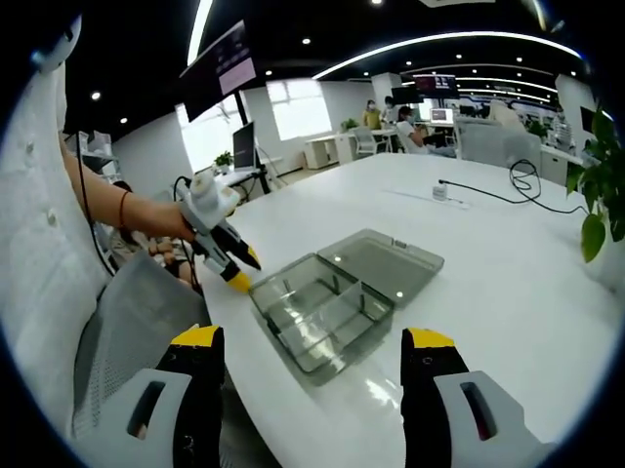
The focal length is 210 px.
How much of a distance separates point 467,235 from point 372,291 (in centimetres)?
26.1

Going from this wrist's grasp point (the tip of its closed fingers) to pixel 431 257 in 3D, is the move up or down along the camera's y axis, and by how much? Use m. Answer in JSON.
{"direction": "up", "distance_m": 0.033}

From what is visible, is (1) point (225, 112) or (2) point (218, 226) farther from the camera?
(1) point (225, 112)

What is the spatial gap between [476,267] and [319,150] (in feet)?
16.371

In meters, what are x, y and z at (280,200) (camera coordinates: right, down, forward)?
(-0.123, -0.142, 0.763)

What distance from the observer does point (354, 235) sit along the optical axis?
1.188 feet

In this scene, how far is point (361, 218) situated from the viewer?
0.485 metres

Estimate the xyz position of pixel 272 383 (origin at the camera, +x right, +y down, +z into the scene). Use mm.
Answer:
(-46, 165, 187)

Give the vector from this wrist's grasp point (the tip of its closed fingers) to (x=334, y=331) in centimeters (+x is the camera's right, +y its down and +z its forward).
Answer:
(2.2, 5.5, 11.0)

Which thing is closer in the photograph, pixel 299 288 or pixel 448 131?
pixel 299 288

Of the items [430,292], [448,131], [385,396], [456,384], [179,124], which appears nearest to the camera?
[456,384]

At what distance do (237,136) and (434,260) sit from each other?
3.719 ft

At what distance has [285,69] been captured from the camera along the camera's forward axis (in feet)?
13.625

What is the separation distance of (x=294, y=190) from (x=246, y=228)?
0.321m

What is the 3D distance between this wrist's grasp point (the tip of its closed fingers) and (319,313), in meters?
0.090

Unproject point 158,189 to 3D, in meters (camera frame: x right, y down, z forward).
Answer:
(-3.602, -1.128, 3.721)

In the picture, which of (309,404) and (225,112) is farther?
(225,112)

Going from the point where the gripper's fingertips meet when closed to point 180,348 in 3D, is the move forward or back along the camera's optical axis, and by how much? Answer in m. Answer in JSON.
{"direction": "back", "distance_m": 0.024}

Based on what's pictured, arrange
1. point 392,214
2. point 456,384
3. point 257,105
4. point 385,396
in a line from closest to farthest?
point 456,384, point 385,396, point 392,214, point 257,105

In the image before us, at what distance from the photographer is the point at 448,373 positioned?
7.3 cm

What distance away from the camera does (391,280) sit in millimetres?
256

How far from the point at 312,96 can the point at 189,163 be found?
375.4 centimetres

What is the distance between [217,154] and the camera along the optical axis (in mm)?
4190

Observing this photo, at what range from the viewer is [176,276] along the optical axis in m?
1.014

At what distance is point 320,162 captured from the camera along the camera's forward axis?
484.9 cm

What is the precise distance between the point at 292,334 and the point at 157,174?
5.226 meters

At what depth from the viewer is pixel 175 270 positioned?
102.2 centimetres
